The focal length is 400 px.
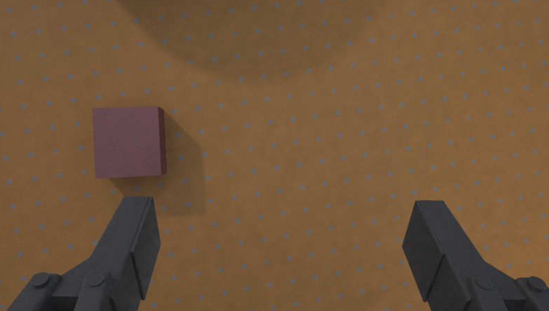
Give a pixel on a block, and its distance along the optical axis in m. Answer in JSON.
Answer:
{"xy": [129, 141], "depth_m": 0.206}

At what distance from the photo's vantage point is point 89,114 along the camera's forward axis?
0.726ft

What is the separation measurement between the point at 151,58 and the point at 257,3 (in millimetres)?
69

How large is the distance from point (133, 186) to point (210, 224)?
0.05 metres

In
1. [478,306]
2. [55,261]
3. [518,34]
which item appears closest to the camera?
[478,306]

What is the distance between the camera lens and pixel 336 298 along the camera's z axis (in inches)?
9.32

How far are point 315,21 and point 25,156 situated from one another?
180mm

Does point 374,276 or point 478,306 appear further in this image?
point 374,276

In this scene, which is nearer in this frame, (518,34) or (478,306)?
(478,306)

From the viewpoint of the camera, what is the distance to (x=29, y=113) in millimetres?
218

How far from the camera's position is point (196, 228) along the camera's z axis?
0.747ft

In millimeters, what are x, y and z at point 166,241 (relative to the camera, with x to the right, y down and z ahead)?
(-61, 49, 226)

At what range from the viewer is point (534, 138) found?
24.9cm

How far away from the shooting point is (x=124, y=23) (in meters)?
0.22

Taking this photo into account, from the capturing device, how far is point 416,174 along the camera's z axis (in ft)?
0.79

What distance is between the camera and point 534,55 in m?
0.25

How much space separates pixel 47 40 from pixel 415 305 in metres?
0.26

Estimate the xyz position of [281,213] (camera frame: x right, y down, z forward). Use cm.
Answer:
(0.4, 3.3, 23.3)
